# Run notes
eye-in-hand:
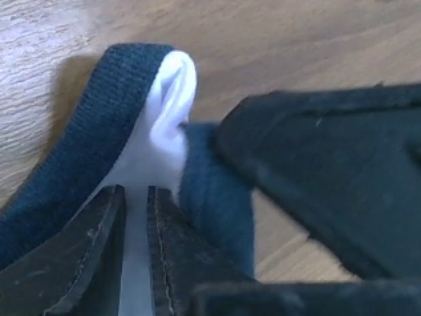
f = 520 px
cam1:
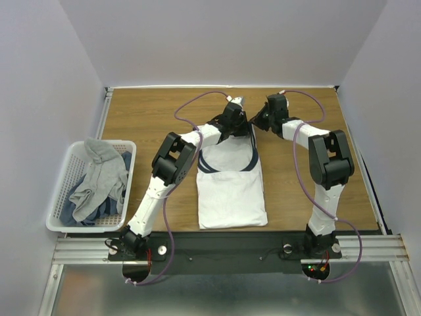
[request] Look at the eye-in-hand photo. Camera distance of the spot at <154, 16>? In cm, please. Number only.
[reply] 15.5
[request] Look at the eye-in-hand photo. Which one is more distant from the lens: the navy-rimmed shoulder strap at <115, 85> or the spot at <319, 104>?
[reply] navy-rimmed shoulder strap at <115, 85>
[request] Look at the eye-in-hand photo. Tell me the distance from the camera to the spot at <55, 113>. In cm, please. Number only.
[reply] 13.8
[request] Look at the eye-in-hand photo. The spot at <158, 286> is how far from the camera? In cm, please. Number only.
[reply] 7.9
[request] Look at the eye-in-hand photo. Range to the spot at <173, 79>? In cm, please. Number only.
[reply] 14.4
